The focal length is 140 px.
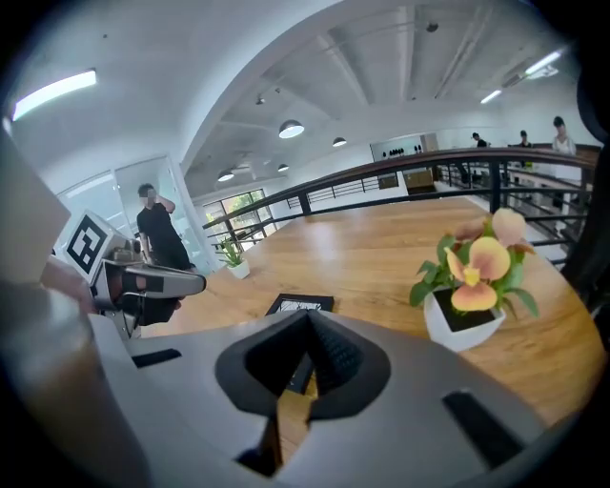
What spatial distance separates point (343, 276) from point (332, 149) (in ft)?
20.11

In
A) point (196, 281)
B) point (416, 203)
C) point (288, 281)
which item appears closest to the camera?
point (196, 281)

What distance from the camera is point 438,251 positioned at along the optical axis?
10.7 cm

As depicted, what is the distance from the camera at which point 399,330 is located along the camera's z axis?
151 mm

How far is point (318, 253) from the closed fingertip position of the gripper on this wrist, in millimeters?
319

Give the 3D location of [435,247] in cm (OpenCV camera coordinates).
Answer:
(29.5, 1.7, 26.7)

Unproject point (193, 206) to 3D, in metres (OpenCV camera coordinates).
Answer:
(-1.912, -0.564, 2.013)

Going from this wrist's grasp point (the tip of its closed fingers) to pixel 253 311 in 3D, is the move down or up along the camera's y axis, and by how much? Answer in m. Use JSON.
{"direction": "down", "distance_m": 0.094}

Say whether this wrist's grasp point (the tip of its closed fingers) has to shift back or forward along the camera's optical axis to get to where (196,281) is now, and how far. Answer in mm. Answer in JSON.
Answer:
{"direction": "forward", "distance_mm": 45}

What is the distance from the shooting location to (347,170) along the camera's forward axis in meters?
0.81

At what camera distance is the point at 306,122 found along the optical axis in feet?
13.14

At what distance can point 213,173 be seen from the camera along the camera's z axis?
3.98 meters

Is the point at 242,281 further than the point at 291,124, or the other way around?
the point at 291,124

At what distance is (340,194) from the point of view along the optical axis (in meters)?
5.80

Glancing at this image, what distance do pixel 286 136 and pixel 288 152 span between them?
11.288 feet

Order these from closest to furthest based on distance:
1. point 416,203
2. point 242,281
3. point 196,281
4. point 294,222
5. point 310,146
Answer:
1. point 196,281
2. point 242,281
3. point 416,203
4. point 294,222
5. point 310,146

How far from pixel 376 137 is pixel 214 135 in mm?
5238

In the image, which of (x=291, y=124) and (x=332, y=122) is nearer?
(x=291, y=124)

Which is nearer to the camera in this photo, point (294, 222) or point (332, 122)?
point (294, 222)

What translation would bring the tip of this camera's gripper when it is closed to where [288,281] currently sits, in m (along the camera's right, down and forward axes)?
(-0.037, 0.046, 0.226)

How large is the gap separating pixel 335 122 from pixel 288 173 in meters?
3.04

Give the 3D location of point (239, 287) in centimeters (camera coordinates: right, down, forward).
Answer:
(-18.7, 13.2, 36.8)

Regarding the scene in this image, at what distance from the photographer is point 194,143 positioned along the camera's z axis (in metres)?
1.49

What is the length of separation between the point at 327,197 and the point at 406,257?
6.14 m

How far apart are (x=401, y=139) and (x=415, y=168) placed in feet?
18.26

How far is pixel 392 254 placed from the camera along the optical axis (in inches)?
12.01

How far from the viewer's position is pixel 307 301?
0.24 m
